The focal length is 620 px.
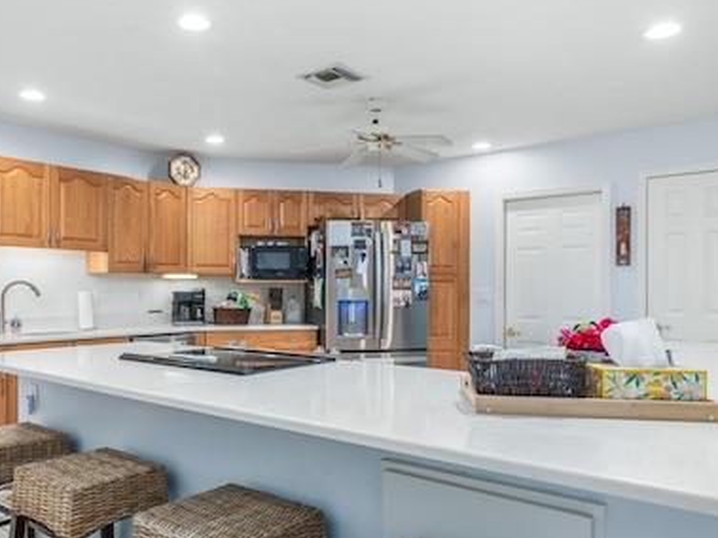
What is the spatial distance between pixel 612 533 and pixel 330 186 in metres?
5.17

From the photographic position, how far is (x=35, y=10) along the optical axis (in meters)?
2.57

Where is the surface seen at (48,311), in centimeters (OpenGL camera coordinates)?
(-244, -33, -458)

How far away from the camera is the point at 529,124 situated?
4736mm

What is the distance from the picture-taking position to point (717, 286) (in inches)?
180

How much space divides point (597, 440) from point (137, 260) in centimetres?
444

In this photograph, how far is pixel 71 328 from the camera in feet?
15.4

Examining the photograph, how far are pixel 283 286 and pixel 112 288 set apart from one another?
1687 mm

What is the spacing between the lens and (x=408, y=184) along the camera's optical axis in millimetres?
6269

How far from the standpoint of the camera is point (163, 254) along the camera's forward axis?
16.9ft

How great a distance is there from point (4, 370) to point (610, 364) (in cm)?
192

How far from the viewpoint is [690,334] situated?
4707 millimetres

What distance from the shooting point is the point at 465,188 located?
5850 millimetres

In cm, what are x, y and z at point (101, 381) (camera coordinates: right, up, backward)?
(-75, -33, -172)

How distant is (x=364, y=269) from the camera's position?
534cm

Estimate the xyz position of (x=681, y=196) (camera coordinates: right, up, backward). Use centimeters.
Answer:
(230, 52, -479)

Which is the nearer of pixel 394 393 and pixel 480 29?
pixel 394 393

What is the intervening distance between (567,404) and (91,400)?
1800mm

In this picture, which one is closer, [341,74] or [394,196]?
[341,74]

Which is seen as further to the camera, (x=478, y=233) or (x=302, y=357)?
(x=478, y=233)

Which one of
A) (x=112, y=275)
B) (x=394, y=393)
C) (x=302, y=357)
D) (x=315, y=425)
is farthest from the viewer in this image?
(x=112, y=275)

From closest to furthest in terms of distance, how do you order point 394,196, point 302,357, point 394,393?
point 394,393 < point 302,357 < point 394,196

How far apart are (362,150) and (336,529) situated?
2.89 meters
